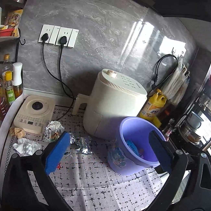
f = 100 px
the spot at 77,75 distance from viewpoint - 46.3 cm
camera distance the crumpled foil wrappers at pixel 82,144 minus the bench at pixel 92,178 - 7.0 cm
the bench at pixel 92,178–the spot at 102,40 distance - 55.2 cm
the spot at 102,40 distance to camera - 38.4 cm
depth reading for the spot at 62,51 - 37.2 cm
the spot at 80,134 depth from viewpoint - 40.7 cm
depth reading for the spot at 95,101 - 34.8 cm
the spot at 49,57 distance to camera - 36.9 cm
